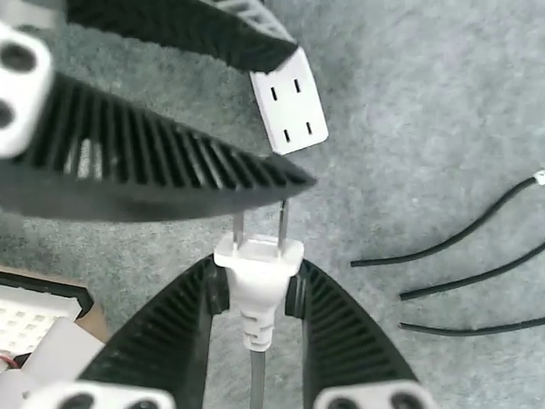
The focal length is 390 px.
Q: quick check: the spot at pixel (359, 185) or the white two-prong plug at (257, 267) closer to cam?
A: the white two-prong plug at (257, 267)
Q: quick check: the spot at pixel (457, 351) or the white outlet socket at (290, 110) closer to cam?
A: the white outlet socket at (290, 110)
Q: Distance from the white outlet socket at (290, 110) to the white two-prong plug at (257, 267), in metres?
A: 0.107 metres
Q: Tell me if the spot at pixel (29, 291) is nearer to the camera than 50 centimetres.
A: yep
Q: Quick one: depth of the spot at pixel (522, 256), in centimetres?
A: 26.7 centimetres
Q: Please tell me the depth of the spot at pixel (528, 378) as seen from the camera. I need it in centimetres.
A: 31.3 centimetres
